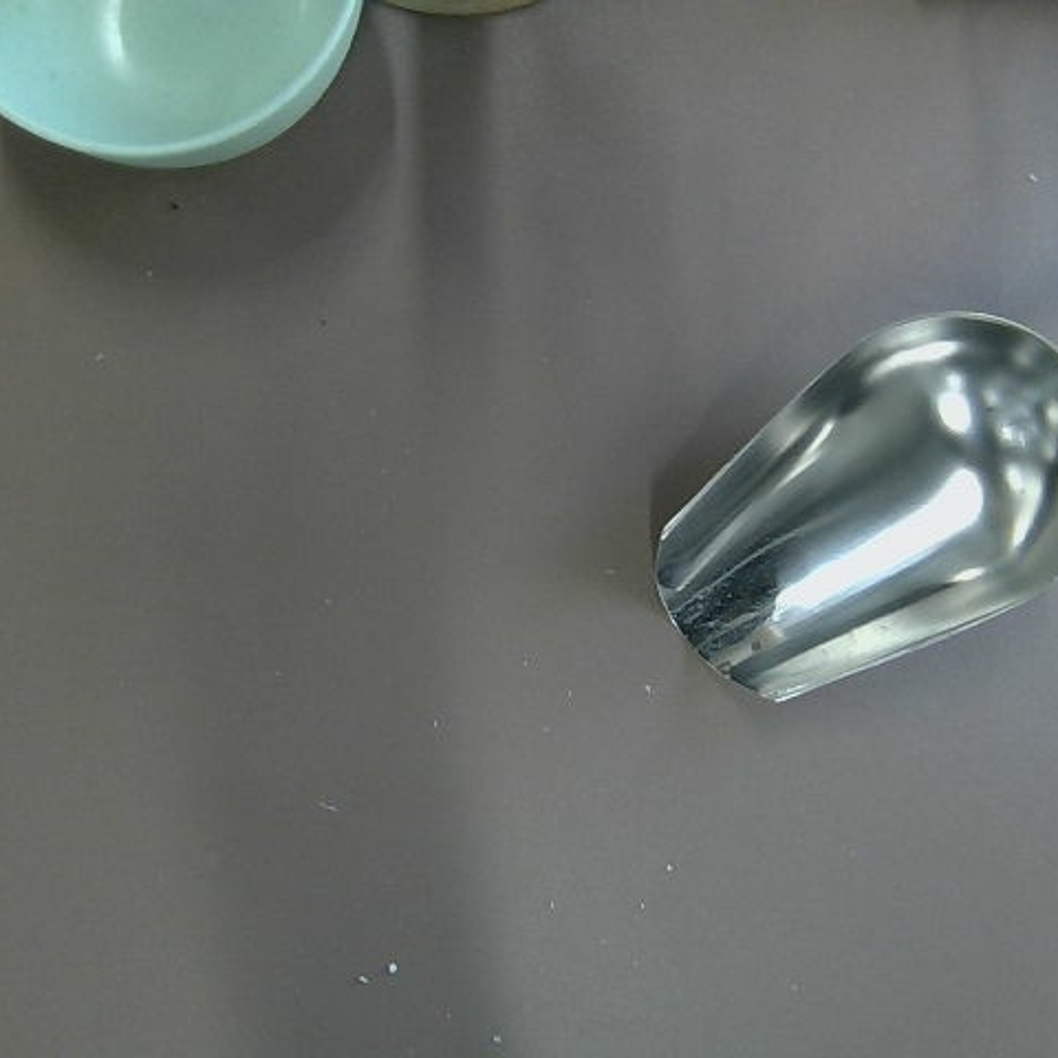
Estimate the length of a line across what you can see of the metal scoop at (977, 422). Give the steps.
Physical span ≈ 9.4 cm
Endpoints: (932, 317), (1048, 584)
Span in pixels = √((1048 - 932)² + (584 - 317)²) = 291 px
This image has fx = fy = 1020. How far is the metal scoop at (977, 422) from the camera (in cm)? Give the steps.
Distance from the camera = focal length × physical span / span in pixels = 1020 × 9.4 / 291 = 32.9 cm
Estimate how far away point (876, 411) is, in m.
0.329
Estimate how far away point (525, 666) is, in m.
0.357
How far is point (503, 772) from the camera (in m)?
0.357
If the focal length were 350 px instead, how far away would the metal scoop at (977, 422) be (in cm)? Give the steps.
Distance from the camera = focal length × physical span / span in pixels = 350 × 9.4 / 291 = 11.3 cm
